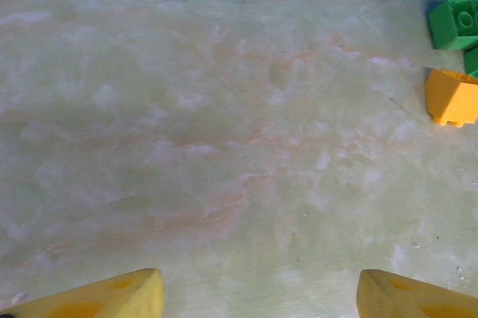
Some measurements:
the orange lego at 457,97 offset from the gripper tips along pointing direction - 5.9 inches
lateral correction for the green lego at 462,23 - 6.2 inches to the right
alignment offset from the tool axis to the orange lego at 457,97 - 5.4 inches to the right, 0.3 inches up
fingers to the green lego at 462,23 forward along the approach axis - 8.1 inches
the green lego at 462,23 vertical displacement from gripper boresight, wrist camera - 2.0 inches up
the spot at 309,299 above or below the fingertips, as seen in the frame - below
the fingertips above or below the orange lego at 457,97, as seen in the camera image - below
